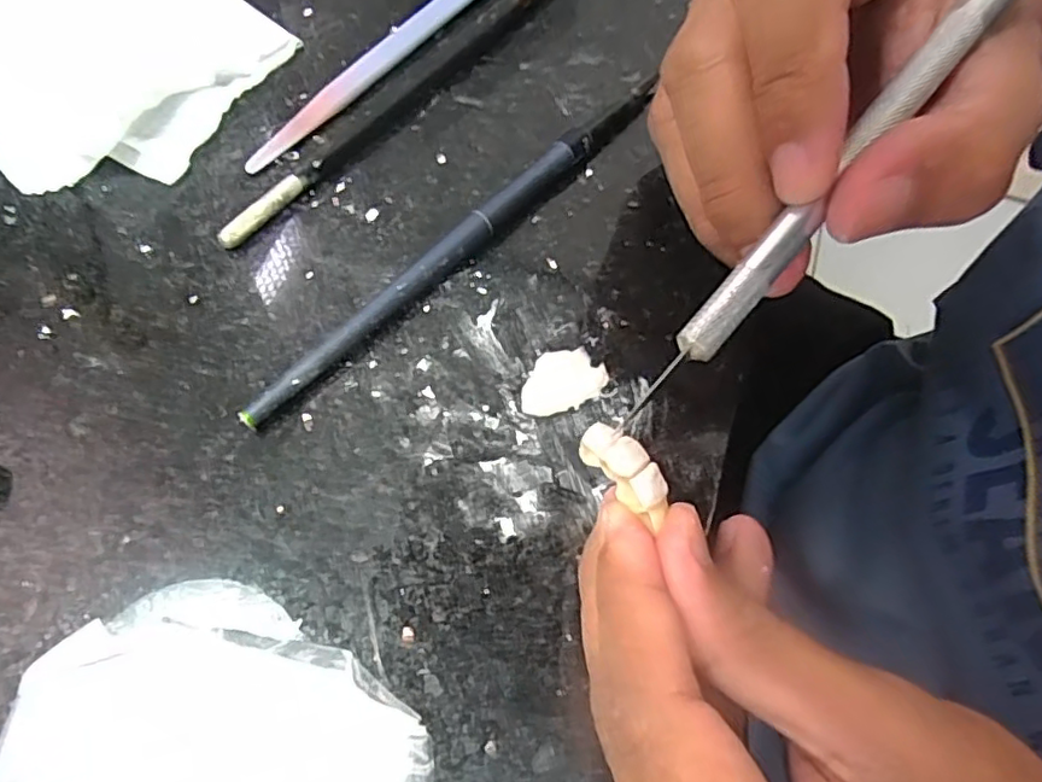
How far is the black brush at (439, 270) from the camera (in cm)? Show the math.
Edges: (242, 425), (653, 92)
Real span across the line of sight: about 14.9 cm
Apparent span = sqrt((653 - 242)^2 + (425 - 92)^2) = 529 px
Focal length: about 680 px
Depth = focal length * real span / apparent span = 680 * 14.9 / 529 = 19.2 cm
